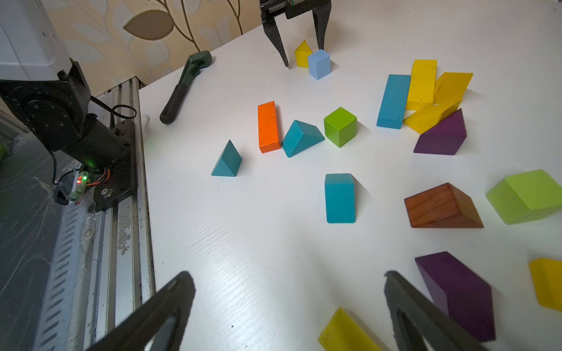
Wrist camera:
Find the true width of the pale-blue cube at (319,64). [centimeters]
Roughly 3.8 cm.
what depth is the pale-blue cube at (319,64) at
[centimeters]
About 33.8 cm from the camera.
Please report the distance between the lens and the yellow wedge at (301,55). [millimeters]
Maybe 366 mm.
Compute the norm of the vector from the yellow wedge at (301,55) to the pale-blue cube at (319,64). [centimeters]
5.0 cm or so.
